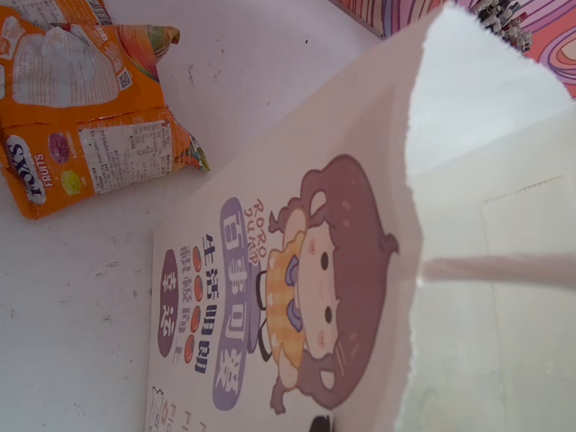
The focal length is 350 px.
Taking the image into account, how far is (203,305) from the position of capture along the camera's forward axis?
0.177m

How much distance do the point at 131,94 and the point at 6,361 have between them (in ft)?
0.606

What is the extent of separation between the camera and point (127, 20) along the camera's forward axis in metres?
0.347

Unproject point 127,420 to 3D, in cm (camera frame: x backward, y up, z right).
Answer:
(-26.1, -14.2, -11.6)

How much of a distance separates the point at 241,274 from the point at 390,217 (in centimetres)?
8.3

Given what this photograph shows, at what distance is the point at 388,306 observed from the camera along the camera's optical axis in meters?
0.069

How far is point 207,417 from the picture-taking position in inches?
6.04

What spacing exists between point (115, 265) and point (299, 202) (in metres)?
0.226

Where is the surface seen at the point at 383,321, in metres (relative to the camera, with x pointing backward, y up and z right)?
(-0.070, -0.021, 0.021)

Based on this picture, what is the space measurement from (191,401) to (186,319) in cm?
4.2

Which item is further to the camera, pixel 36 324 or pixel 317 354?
pixel 36 324

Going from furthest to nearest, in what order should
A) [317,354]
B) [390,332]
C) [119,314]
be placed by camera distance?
[119,314] > [317,354] > [390,332]

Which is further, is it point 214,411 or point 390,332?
point 214,411

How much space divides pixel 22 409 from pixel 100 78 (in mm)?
215

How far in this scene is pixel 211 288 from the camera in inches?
6.69

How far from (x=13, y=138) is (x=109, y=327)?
134 millimetres

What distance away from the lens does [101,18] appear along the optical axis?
0.310 m

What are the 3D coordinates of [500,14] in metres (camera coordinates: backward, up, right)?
(-0.361, 0.202, 0.231)

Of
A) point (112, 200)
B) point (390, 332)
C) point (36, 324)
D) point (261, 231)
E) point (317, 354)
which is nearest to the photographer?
point (390, 332)

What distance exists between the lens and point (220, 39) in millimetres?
394

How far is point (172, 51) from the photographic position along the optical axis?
1.184 feet

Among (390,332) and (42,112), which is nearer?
(390,332)

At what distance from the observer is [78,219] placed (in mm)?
283
